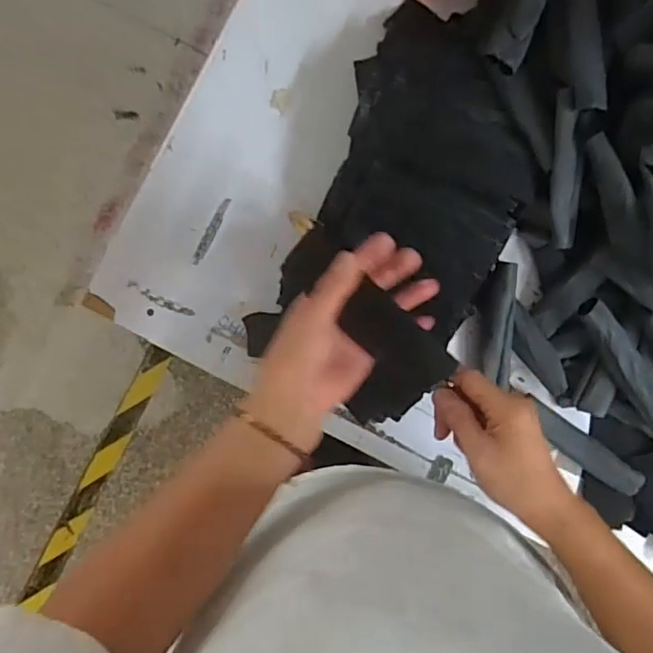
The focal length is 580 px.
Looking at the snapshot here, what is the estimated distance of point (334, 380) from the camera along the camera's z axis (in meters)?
0.458

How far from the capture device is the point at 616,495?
0.616 meters

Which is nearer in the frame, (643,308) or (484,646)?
(484,646)

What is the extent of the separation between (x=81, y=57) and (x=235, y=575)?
1555 mm

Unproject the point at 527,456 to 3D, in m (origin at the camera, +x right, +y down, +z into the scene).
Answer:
(0.146, 0.094, 0.406)

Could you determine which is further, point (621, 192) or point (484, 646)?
point (621, 192)

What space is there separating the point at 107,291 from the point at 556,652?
560mm

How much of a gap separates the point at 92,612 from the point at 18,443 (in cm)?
121.5

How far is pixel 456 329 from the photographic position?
633 millimetres

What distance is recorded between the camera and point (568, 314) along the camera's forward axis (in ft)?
2.020

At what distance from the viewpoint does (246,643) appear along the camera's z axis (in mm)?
229

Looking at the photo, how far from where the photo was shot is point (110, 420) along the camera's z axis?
1.427 m

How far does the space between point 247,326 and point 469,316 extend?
0.244 meters

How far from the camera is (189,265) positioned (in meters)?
0.643

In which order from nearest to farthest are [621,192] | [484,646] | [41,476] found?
[484,646], [621,192], [41,476]

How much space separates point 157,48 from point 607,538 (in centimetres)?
150.4

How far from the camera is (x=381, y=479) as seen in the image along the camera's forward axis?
19.12 inches

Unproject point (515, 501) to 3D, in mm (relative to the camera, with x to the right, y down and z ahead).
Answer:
(136, 126, 402)

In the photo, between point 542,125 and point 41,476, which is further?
point 41,476

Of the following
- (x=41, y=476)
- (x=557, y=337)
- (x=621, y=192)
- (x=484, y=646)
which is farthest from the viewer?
(x=41, y=476)

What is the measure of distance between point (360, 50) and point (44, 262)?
3.680 ft

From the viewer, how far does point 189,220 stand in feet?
2.126

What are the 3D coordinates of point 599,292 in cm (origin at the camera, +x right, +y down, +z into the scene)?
(29.2, -3.6, 60.0)
